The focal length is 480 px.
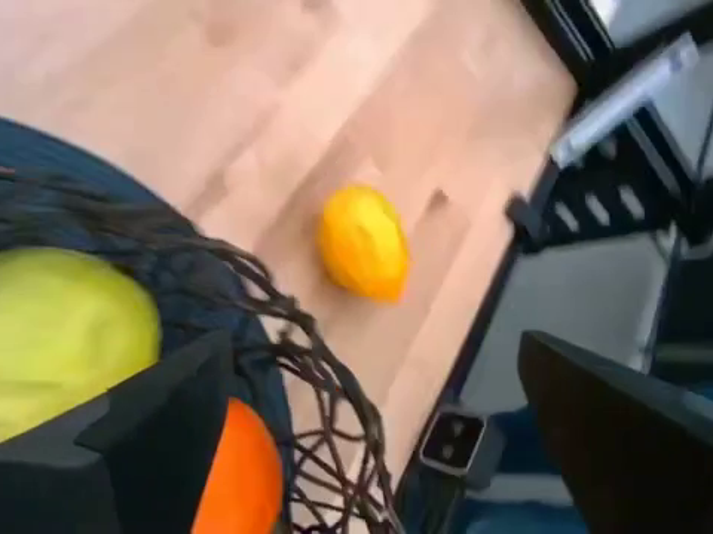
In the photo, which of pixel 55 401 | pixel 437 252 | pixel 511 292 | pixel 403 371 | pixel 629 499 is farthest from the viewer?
pixel 511 292

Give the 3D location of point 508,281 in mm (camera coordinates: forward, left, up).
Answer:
(437, -135, -13)

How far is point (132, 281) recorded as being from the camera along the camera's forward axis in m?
0.176

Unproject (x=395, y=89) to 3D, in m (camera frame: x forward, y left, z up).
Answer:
(0.386, -0.031, 0.141)

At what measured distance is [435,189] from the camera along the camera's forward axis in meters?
0.398

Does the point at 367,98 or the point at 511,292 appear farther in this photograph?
the point at 511,292

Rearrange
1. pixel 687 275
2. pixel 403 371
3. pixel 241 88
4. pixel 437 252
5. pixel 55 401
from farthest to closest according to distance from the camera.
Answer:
pixel 687 275, pixel 437 252, pixel 403 371, pixel 241 88, pixel 55 401

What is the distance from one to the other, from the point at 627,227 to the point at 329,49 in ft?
1.618

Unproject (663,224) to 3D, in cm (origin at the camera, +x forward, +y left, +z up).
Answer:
(62.7, -38.6, 5.3)

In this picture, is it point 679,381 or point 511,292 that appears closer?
point 511,292

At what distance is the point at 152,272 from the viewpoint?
0.196 m

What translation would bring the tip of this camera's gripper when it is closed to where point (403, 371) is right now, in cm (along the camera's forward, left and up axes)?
(24.6, -3.0, -5.7)

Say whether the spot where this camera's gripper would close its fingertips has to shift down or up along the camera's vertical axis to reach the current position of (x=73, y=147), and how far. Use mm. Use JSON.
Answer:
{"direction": "up", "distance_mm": 83}

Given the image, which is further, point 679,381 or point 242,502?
point 679,381

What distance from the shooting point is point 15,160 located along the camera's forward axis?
22.8 cm

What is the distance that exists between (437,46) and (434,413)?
1.002 ft

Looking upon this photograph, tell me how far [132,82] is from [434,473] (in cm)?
31.8

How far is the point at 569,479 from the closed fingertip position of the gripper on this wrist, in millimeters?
45

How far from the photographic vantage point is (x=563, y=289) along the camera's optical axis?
1.861 meters

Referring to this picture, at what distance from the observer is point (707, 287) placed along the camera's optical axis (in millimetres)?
2112

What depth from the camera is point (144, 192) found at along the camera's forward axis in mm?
263

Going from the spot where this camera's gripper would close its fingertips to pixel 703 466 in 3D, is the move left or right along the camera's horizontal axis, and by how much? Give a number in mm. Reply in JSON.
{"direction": "right", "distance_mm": 39}

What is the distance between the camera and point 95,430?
0.061 meters

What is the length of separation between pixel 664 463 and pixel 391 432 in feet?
0.956

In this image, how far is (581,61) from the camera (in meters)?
0.527

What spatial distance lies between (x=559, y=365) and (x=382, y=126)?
309 mm

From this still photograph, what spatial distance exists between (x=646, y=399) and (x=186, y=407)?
0.072 meters
